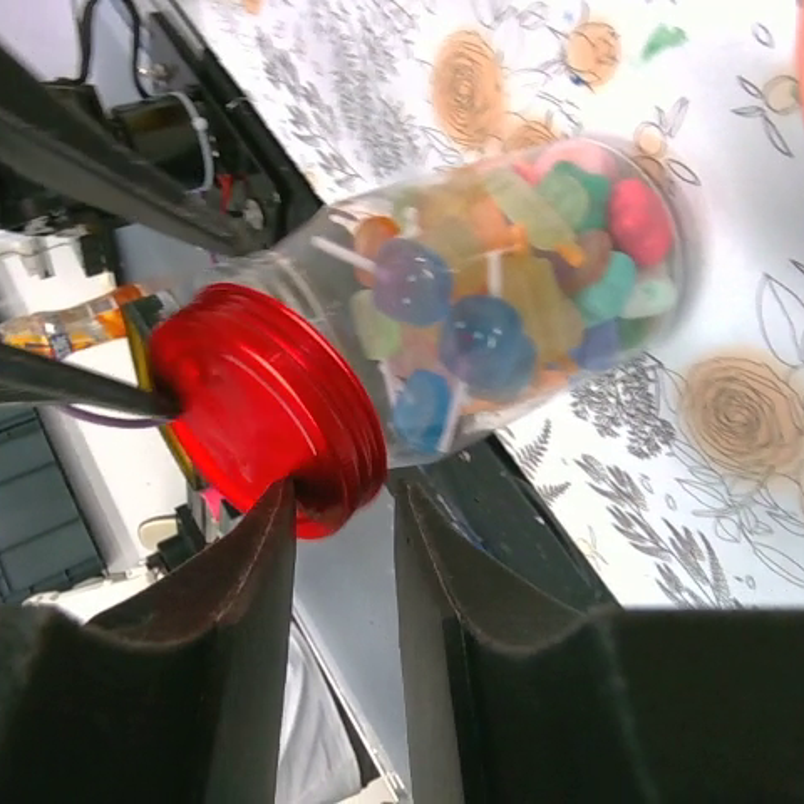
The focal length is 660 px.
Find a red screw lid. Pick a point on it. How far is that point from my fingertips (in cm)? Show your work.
Where the fingertips would meet: at (347, 494), depth ≈ 14.9 cm
Red screw lid: at (277, 409), depth ≈ 13.9 cm
Ahead = object depth - fingertip depth = 13.9 - 14.9 = -1.0 cm
Right of the fingertips ≈ -1.5 cm
Down from the fingertips ≈ -1.9 cm
Distance = sqrt(ahead^2 + right^2 + down^2) = sqrt((-1.0)^2 + (-1.5)^2 + (-1.9)^2) = 2.6 cm
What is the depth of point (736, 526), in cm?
21.1
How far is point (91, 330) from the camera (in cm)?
81.3
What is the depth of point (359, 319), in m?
0.146
